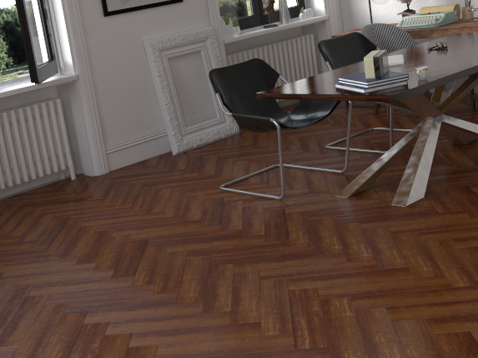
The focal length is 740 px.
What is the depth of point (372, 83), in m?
4.200
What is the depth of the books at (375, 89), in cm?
421.8
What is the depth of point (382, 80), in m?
4.197
